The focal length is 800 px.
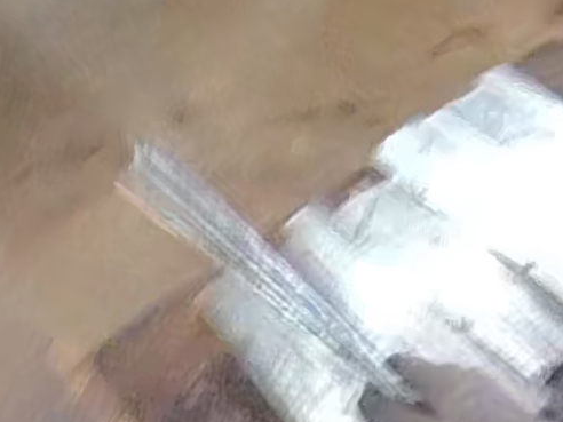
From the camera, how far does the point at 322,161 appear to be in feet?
6.964

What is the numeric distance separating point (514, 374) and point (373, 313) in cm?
15.0

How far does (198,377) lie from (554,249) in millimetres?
387

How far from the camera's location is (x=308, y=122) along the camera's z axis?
6.859 feet

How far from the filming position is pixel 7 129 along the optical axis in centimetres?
202.8

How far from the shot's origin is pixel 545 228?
0.836m

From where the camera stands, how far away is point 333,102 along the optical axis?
6.913ft

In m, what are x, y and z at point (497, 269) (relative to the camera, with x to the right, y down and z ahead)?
(0.225, 0.061, 0.815)

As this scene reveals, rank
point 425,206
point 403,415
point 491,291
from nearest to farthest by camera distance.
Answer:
point 403,415 → point 491,291 → point 425,206

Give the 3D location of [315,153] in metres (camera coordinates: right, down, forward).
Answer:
(0.092, -0.150, 2.121)

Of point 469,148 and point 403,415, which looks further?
point 469,148

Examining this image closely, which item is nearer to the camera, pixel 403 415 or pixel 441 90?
pixel 403 415

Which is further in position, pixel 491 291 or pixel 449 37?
pixel 449 37

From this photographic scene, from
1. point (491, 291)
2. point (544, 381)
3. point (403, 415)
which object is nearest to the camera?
point (403, 415)

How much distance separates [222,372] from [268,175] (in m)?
1.352

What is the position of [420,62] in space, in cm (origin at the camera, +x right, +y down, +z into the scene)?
(37.8, -40.3, 215.8)

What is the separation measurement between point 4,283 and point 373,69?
1514mm

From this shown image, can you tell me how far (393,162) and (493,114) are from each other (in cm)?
13.6

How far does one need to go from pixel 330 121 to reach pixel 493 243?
4.261 feet

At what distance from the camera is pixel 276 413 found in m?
0.743

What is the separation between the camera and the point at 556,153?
35.22 inches

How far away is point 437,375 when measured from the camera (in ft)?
1.815

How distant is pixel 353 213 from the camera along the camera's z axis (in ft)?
2.915
